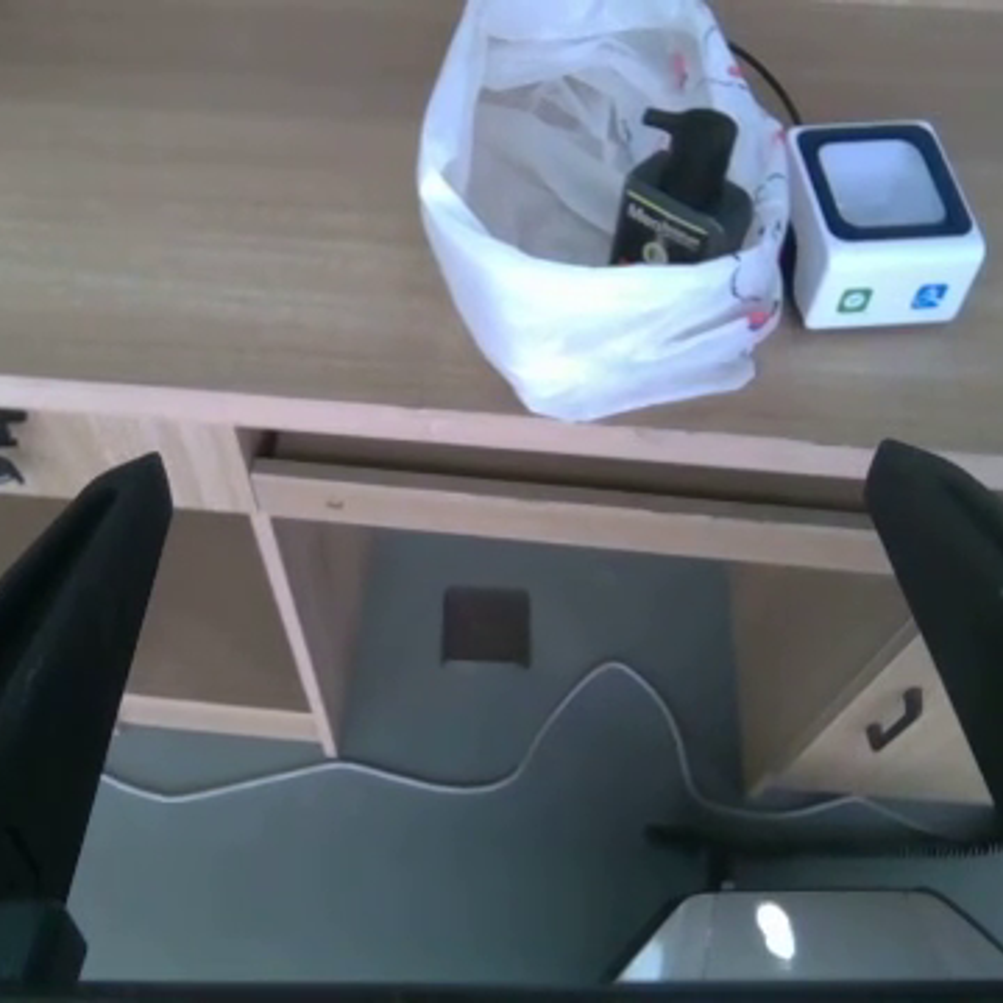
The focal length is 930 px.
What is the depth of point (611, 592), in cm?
122.9
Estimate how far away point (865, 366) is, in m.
0.526
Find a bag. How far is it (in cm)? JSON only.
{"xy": [605, 338], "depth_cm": 43.6}
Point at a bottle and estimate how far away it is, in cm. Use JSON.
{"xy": [686, 207], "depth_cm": 45.2}
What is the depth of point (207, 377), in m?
0.515
